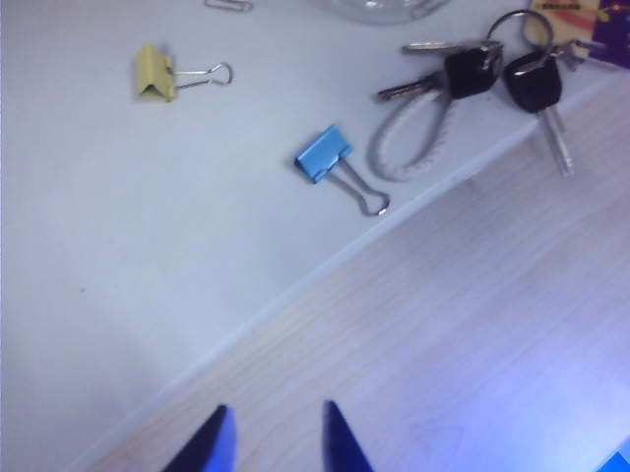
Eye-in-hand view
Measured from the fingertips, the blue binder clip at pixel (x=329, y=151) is 5.5 in away.
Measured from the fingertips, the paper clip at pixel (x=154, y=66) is 7.6 in away.
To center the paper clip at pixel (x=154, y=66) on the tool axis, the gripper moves 3.0 in left and 1.8 in up.
